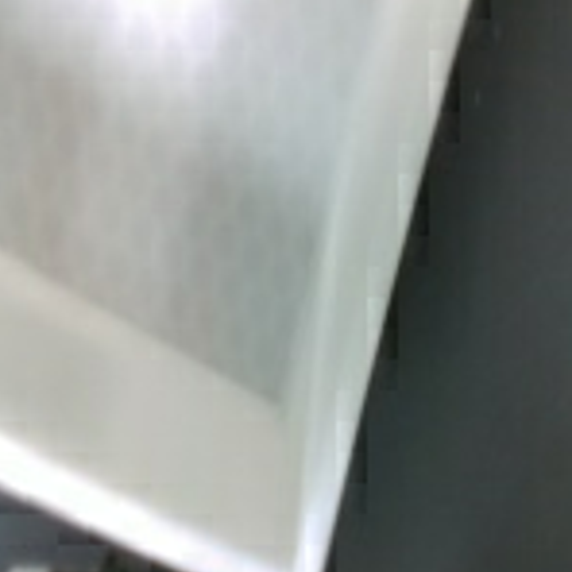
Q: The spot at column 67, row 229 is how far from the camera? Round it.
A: around 13cm
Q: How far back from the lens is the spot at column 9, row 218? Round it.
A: around 13cm
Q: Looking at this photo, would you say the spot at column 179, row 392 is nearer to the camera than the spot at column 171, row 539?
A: no
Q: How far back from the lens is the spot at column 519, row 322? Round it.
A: around 15cm
